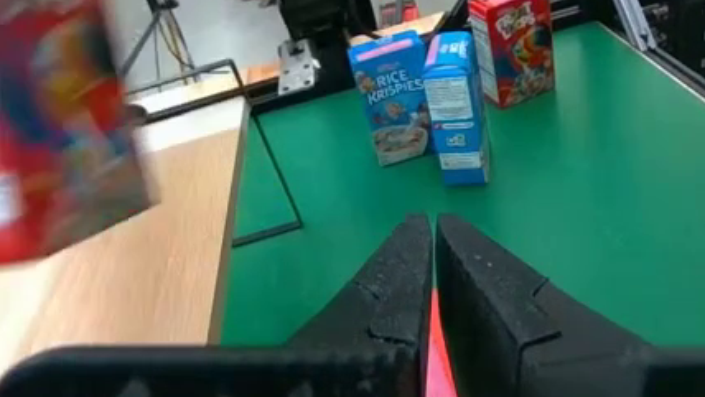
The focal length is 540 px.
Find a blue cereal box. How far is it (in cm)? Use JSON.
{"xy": [450, 71], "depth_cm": 44.0}
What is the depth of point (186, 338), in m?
0.240
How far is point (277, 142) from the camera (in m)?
0.655
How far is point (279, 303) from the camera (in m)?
0.443
